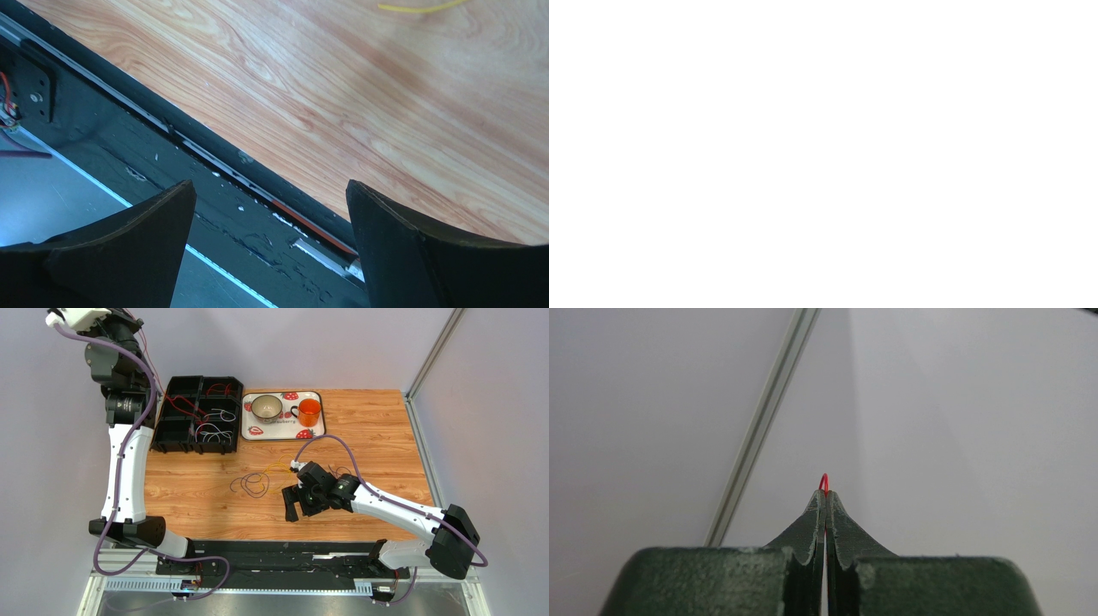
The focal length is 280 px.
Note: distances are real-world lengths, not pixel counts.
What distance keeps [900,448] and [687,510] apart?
1.342ft

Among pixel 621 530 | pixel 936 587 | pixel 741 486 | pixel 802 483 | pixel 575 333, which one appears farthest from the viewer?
pixel 741 486

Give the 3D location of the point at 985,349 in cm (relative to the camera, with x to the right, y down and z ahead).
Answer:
(26.5, -19.4, 46.1)

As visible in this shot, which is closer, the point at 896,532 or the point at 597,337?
the point at 597,337

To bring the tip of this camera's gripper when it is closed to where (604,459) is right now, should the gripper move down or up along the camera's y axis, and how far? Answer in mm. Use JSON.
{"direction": "up", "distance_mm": 26}

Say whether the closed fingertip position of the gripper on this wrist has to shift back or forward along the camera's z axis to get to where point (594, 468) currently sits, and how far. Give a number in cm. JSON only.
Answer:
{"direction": "forward", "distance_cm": 16.9}

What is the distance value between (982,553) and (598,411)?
60.4 centimetres

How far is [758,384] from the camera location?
20.12 inches

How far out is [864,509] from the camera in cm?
54.3

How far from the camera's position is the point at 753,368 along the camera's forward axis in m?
0.477

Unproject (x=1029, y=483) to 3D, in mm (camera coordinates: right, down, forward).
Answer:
(344, 32, 468)

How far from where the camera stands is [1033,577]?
0.481 metres

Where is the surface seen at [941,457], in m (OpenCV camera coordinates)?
(0.204, -0.013, 0.496)

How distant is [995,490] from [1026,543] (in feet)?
0.354

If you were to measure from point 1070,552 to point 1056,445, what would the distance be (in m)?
0.181

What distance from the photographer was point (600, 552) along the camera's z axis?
1.224 feet

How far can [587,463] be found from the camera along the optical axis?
0.308 metres

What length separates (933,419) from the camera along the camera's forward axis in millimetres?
493

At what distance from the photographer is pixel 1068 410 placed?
446mm

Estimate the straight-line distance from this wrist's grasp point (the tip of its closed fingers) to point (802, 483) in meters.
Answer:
0.425

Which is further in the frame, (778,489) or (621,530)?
(778,489)

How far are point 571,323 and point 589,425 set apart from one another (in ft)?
0.331

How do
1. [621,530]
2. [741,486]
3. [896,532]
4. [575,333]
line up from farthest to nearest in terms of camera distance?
[741,486] → [896,532] → [621,530] → [575,333]

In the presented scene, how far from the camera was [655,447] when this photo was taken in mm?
382

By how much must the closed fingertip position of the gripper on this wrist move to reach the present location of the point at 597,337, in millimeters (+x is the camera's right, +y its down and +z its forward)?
(-220, -141, 115)

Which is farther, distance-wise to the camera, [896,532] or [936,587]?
[896,532]

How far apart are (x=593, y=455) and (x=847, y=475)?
38.3 cm
